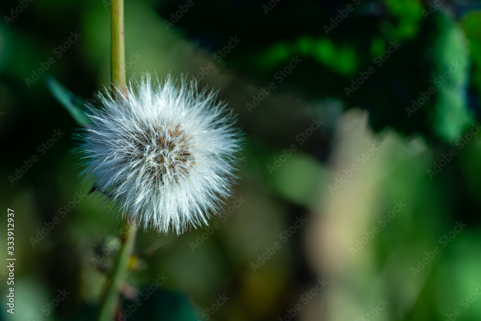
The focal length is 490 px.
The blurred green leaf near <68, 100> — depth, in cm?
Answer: I'd say 9.1 centimetres.
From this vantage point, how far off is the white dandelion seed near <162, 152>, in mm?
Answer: The white dandelion seed near <162, 152> sits about 88 millimetres away.
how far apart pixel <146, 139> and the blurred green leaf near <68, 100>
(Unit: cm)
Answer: Estimated: 1.7 centimetres.
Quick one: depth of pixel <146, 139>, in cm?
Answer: Its depth is about 8.9 centimetres.
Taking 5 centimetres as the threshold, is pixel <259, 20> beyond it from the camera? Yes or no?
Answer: yes
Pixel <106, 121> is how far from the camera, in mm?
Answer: The depth is 85 millimetres.
